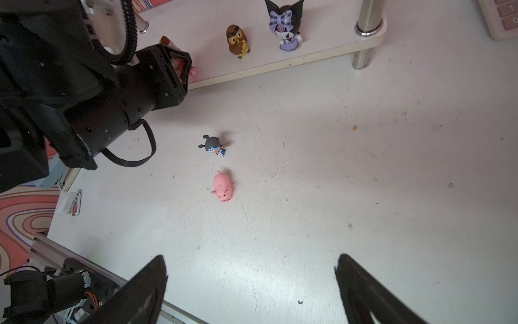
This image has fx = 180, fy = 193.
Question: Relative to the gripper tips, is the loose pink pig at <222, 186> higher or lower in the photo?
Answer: higher

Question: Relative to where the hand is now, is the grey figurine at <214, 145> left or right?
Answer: left

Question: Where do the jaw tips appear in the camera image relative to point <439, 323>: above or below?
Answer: above

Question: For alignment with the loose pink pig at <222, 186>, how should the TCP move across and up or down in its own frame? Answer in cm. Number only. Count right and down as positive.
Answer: -5.0, 9.3

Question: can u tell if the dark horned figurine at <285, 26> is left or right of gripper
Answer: right

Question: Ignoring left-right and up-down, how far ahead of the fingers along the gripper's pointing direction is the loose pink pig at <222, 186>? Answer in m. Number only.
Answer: 0.207

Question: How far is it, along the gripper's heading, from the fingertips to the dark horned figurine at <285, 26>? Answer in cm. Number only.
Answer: 21.8

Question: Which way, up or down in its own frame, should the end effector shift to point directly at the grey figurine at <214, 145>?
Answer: down

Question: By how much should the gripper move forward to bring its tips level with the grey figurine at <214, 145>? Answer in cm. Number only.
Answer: 24.9

